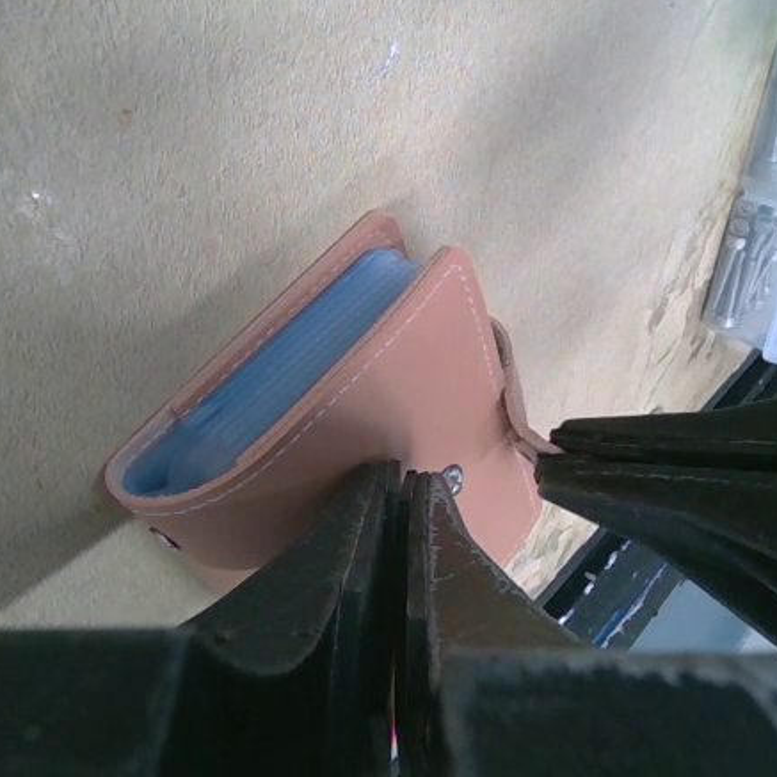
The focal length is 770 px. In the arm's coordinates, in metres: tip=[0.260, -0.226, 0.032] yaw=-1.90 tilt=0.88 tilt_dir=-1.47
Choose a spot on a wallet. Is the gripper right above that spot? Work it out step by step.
Wallet: pixel (365, 376)
Spot straight below the gripper: (304, 421)
Offset right in the picture ~ -0.006 m, ignoring height (the point only appears right of the landing spot because of the viewpoint)
Offset up in the picture ~ 0.026 m
Picture right, in the arm's axes = (cos(yaw), sin(yaw)) = (cos(-1.90), sin(-1.90)) = (-0.323, -0.946)
Picture up, in the arm's axes = (-sin(yaw), cos(yaw)) = (0.946, -0.323)
Move = offset right * picture right + offset up * picture up = -0.006 * (-0.323, -0.946) + 0.026 * (0.946, -0.323) = (0.027, -0.003) m
Target = tip + move = (0.260, -0.226) + (0.027, -0.003) = (0.287, -0.229) m
Distance to move = sqrt(0.027**2 + (-0.003)**2) = 0.027 m
Lined up (within 0.02 m)? 0.027 >= 0.02, so no
